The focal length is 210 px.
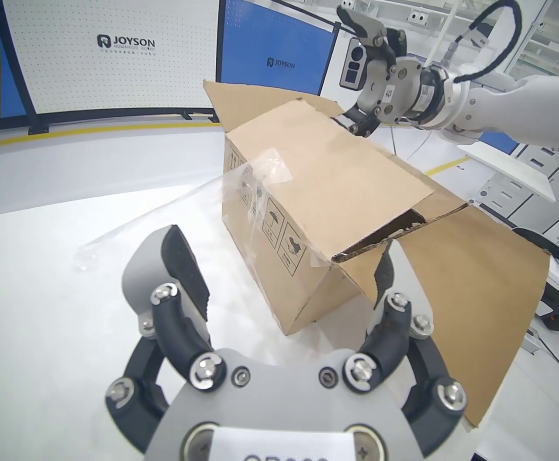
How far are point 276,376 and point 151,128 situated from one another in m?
2.332

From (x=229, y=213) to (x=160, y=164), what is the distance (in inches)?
57.22

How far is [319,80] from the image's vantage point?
2712 millimetres

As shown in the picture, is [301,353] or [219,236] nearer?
[301,353]

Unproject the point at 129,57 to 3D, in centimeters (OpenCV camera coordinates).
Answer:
(-121.8, -134.5, 150.4)

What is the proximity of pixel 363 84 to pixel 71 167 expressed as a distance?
1.738 m

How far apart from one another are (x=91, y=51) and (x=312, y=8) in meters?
2.598

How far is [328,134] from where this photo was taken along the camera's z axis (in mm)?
260

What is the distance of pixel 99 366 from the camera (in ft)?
0.661

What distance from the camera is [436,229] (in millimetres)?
239

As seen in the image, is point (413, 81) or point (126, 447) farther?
point (413, 81)

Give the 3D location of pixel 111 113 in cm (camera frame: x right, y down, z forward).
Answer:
(-148.2, -99.2, 167.2)

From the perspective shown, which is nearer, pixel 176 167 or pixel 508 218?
pixel 176 167

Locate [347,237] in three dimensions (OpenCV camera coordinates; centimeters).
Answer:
(5.5, 0.6, 18.2)

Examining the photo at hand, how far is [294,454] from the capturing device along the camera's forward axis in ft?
0.146

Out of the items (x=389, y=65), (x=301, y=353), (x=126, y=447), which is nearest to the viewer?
(x=126, y=447)

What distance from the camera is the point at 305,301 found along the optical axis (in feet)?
0.693

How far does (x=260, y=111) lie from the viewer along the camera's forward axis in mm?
341

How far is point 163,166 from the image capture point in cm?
146.6

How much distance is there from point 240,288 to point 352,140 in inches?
9.79

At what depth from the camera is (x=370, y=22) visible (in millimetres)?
186

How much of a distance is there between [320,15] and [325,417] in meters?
3.284

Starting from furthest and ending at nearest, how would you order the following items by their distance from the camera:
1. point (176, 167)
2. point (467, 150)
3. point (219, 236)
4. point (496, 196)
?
point (496, 196) > point (176, 167) > point (467, 150) > point (219, 236)
